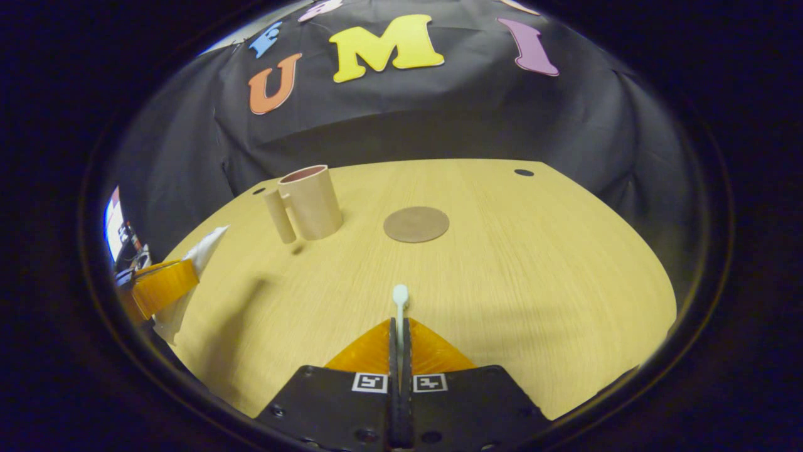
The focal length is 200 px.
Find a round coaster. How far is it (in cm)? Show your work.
Pixel: (416, 223)
Edges: (384, 224), (448, 224)
Size in pixels = 448 - 384 = 64 px
Real size ≈ 8.7 cm
Depth = focal length × real size / size in pixels = 200 × 8.7 / 64 = 27.2 cm
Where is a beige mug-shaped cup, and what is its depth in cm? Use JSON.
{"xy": [302, 193], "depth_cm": 21.5}
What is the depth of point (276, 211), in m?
0.20
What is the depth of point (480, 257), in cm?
20.1
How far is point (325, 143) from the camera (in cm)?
56.3
